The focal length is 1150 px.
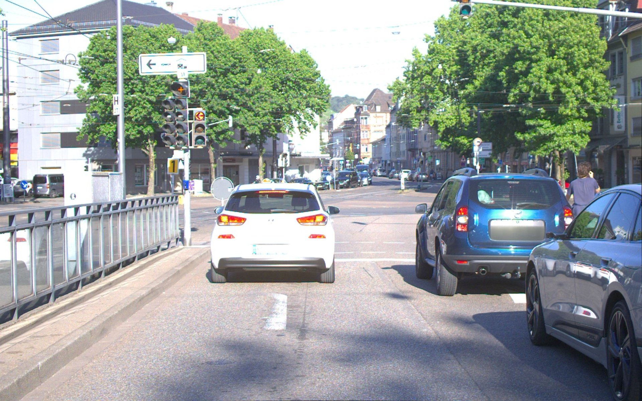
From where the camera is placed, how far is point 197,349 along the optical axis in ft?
34.0

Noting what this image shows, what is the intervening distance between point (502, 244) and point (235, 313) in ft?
11.4

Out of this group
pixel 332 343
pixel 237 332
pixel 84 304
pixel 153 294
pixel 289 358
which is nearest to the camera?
pixel 289 358

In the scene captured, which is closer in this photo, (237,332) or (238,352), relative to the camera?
(238,352)

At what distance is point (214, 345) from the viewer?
35.1 ft

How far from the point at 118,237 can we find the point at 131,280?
0.60m

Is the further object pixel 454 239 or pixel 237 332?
pixel 454 239

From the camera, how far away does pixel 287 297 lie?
581 inches

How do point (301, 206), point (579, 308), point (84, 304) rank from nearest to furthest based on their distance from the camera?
point (579, 308) < point (84, 304) < point (301, 206)

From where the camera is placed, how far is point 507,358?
9.82 meters

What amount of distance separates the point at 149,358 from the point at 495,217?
5.75 m

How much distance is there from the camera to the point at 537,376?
891cm

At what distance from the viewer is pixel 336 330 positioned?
1151 centimetres

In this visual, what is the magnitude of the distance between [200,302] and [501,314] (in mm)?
3730

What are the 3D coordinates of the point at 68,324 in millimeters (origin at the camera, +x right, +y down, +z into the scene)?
(-2378, 1208, 10872)

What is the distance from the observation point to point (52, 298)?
11.5m

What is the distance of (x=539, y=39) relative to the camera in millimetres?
73466

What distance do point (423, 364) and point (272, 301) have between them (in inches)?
197

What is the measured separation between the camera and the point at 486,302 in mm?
14439

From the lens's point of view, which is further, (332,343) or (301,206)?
(301,206)

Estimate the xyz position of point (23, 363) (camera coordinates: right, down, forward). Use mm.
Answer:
(-2249, 1262, 8734)

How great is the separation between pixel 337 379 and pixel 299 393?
1.99 ft

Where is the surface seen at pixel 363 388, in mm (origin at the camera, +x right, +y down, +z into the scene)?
(327, 1404, 8423)
